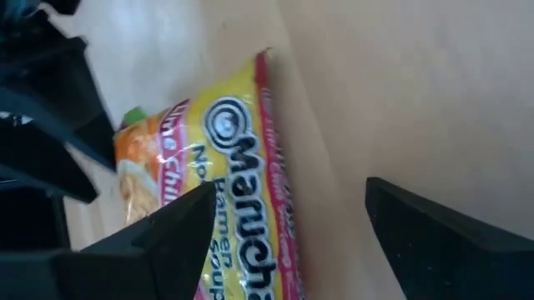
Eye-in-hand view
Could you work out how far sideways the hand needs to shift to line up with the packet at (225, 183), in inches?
1.1 in left.
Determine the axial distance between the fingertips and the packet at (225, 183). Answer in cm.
0.6 cm.
